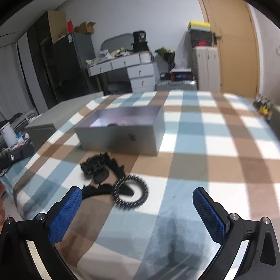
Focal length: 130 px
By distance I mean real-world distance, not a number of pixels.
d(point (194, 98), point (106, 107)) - 0.378 m
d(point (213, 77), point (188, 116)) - 1.381 m
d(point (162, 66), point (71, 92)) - 1.533 m
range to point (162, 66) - 1.782 m
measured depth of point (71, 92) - 1.961 m
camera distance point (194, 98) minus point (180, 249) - 0.372 m
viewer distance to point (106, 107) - 0.571 m
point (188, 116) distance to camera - 0.360 m
